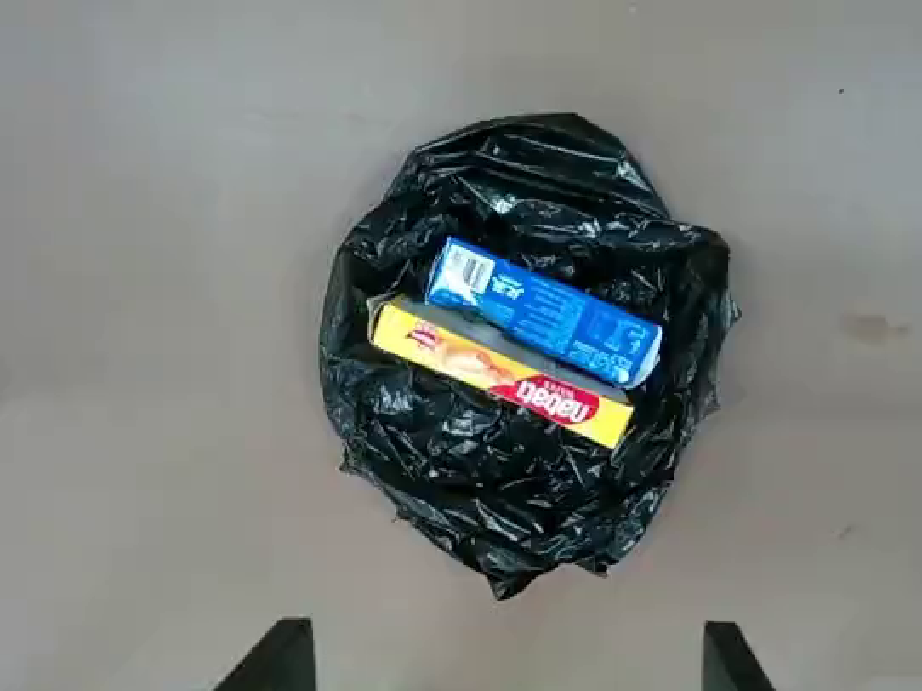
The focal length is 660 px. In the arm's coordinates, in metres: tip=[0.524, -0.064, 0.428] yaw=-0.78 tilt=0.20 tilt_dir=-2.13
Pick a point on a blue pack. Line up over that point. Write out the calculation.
Blue pack: pixel (541, 312)
Where the gripper would land: (522, 330)
Offset right in the image: about 0.015 m
Offset up in the image: about 0.013 m
Image right, in the arm's axes = (cos(yaw), sin(yaw)) = (cos(-0.78), sin(-0.78)) = (0.711, -0.703)
Image up, in the arm's axes = (-sin(yaw), cos(yaw)) = (0.703, 0.711)
Move = offset right * image right + offset up * image up = 0.015 * (0.711, -0.703) + 0.013 * (0.703, 0.711) = (0.020, -0.001) m
New position = tip + move = (0.524, -0.064) + (0.020, -0.001) = (0.544, -0.065) m
Distance to move = sqrt(0.020^2 + (-0.001)^2) = 0.02002 m
Lined up before moving (within 0.02 m)? 0.02002 >= 0.02, so no
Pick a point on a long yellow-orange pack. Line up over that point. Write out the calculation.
Long yellow-orange pack: pixel (502, 376)
Where the gripper would land: (522, 330)
Offset right in the image: about -0.015 m
Offset up in the image: about -0.027 m
Image right, in the arm's axes = (cos(yaw), sin(yaw)) = (cos(-0.78), sin(-0.78)) = (0.711, -0.703)
Image up, in the arm's axes = (-sin(yaw), cos(yaw)) = (0.703, 0.711)
Move = offset right * image right + offset up * image up = -0.015 * (0.711, -0.703) + (-0.027) * (0.703, 0.711) = (-0.030, -0.009) m
New position = tip + move = (0.524, -0.064) + (-0.030, -0.009) = (0.494, -0.073) m
Distance to move = sqrt((-0.030)^2 + (-0.009)^2) = 0.031 m
Lined up before moving (within 0.02 m)? 0.031 >= 0.02, so no
